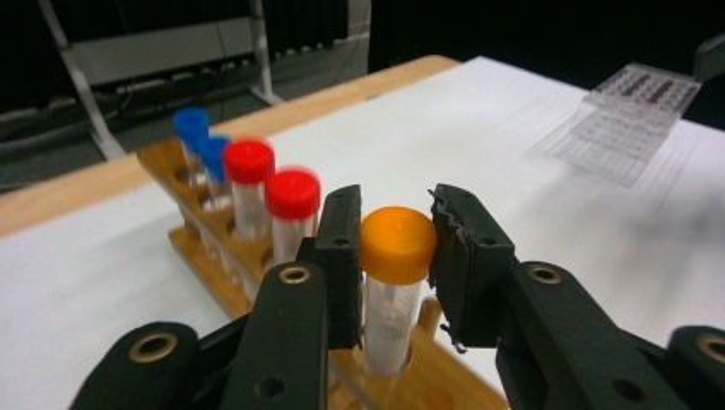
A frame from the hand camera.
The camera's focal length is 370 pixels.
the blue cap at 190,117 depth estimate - 7.6 in
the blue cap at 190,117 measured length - 0.9 in
